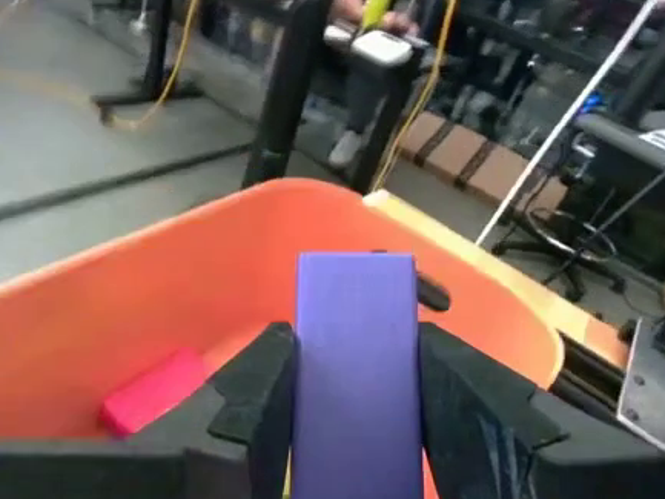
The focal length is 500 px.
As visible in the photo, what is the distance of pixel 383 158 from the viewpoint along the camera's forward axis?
215.4 cm

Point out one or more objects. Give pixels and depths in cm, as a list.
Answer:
- purple wooden block [357,361]: 9.5 cm
- pink-red bar [154,393]: 25.3 cm

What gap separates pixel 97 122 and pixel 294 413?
261.7 cm

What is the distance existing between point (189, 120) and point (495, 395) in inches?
112.13

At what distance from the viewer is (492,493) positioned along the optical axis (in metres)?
0.067

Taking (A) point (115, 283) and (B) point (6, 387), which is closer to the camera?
(B) point (6, 387)

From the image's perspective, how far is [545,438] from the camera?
60 mm

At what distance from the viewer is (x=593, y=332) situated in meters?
0.528

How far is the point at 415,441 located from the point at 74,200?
2015mm

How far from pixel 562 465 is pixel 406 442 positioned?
4.2 centimetres

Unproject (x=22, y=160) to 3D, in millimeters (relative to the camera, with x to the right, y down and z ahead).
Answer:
(-1257, -361, 1916)

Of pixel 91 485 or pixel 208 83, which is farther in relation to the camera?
pixel 208 83

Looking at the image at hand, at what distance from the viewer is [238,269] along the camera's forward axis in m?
0.304

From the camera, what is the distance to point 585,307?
7.849 ft

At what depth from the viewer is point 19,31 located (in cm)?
295.1

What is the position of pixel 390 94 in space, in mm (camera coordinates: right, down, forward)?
(218, -592, 1938)

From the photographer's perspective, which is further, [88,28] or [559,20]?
[88,28]

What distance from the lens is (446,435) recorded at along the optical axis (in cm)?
8.3
